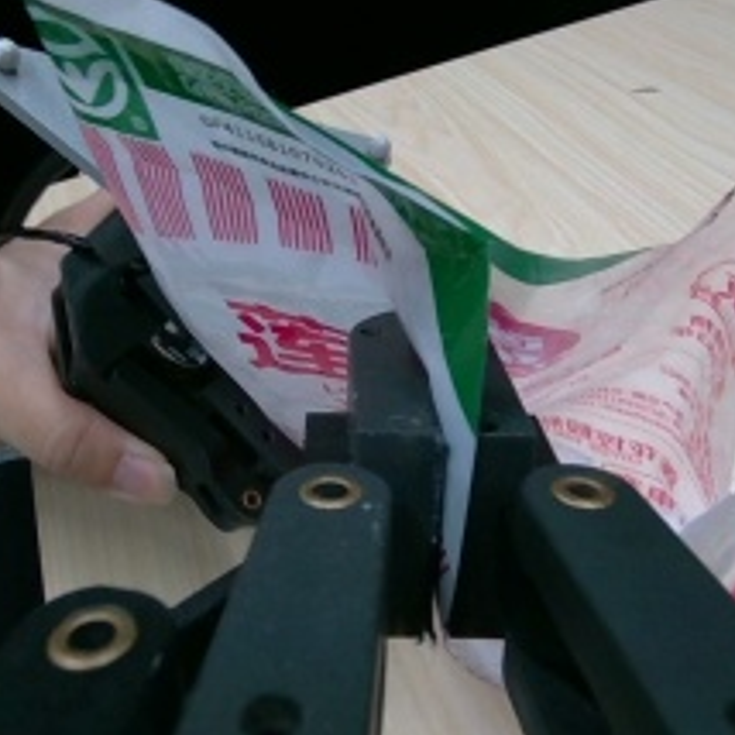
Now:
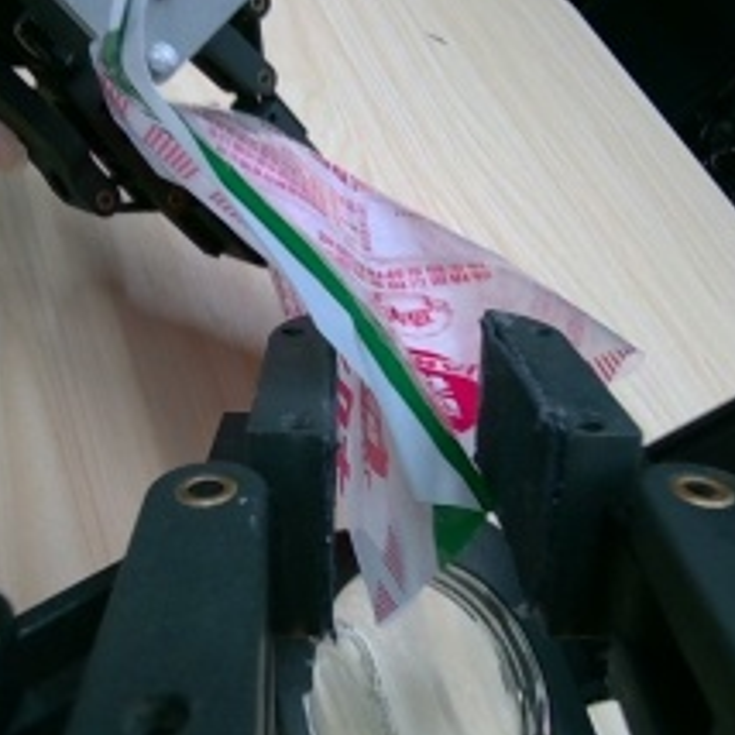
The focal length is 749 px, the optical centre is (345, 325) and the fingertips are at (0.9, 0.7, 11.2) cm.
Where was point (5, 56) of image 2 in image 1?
[145, 364]
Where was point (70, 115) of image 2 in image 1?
[210, 416]
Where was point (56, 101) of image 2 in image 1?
[195, 400]
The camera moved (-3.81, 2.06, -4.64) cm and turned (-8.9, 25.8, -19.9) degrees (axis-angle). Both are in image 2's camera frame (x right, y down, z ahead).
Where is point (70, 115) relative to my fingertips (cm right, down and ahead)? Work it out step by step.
Match in image 1: (210, 416)
Lens distortion: small
Without the rotation = (210, 416) rotated by (8.9, -25.8, 19.9) degrees = (-200, 176)
Disparity in x = -200 - 70 = -270 px
Pixels from centre = -200 - 345 = -545 px
Depth = (focal length * move right - pixels from centre * move ahead) / disparity = (749 * (-3.81) - (-545) * (-4.64)) / (-270) = (-2853.69 - 2528.8) / (-270) = -5382.49 / (-270) = 19.9 cm
Right of the camera = (x - centre x) * depth / focal length = (70 - 345) * 19.9 / 749 = -7.3 cm
Down from the camera = (y - centre y) * depth / focal length = (115 - 325) * 19.9 / 749 = -5.6 cm
From the fingertips = (right, down, depth) - fingertips = (-7.3, -5.6, 19.9) - (0.9, 0.7, 11.2) = (-8.2, -6.3, 8.7) cm
Between the fingers? no
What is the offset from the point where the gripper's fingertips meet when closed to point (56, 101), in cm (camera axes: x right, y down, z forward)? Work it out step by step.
Match in image 1: (195, 400)
Lens distortion: small
Without the rotation = (195, 400) rotated by (8.9, -25.8, 19.9) degrees = (-215, 150)
Disparity in x = -215 - 56 = -271 px
Pixels from centre = -215 - 345 = -560 px
Depth = (focal length * move right - pixels from centre * move ahead) / disparity = (749 * (-3.81) - (-560) * (-4.64)) / (-271) = (-2853.69 - 2598.4) / (-271) = -5452.09 / (-271) = 20.1 cm
Right of the camera = (x - centre x) * depth / focal length = (56 - 345) * 20.1 / 749 = -7.8 cm
Down from the camera = (y - centre y) * depth / focal length = (101 - 325) * 20.1 / 749 = -6.0 cm
From the fingertips = (right, down, depth) - fingertips = (-7.8, -6.0, 20.1) - (0.9, 0.7, 11.2) = (-8.7, -6.7, 8.9) cm
Between the fingers? no
